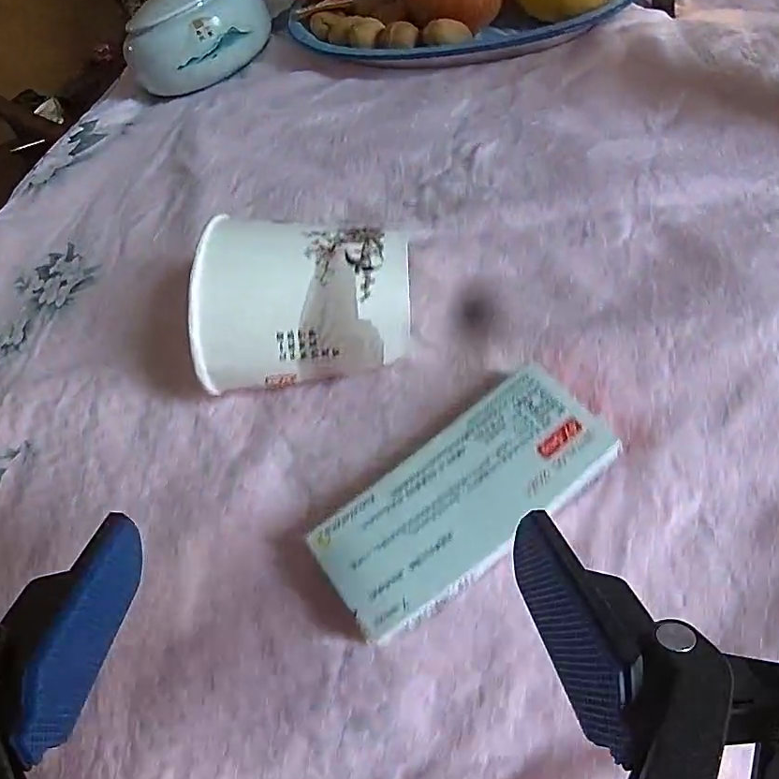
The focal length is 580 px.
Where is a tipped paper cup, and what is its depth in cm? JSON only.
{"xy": [301, 317], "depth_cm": 21.1}
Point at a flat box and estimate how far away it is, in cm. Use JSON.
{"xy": [464, 502], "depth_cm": 17.7}
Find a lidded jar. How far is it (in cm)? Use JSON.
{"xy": [198, 32], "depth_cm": 41.3}
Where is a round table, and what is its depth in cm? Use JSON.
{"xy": [750, 313], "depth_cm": 18.5}
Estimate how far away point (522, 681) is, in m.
0.152
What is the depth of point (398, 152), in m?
0.310
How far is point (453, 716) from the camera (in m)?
0.153
